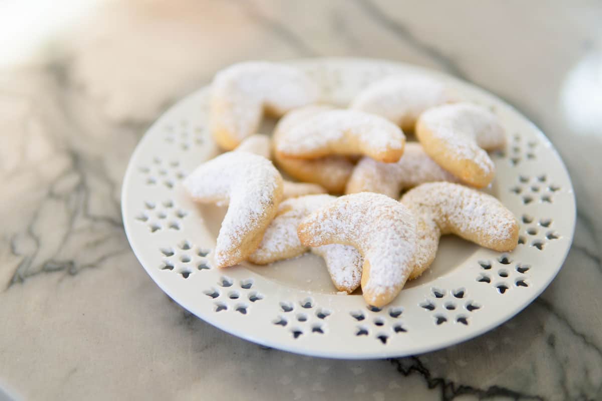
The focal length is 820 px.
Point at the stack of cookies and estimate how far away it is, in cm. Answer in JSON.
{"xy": [349, 172], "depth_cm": 41.2}
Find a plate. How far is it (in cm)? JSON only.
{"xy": [306, 278], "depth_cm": 36.8}
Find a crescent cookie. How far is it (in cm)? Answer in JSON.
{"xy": [342, 136], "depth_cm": 40.3}
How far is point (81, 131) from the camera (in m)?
0.47
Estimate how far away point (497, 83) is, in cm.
51.4
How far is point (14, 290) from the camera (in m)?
0.38
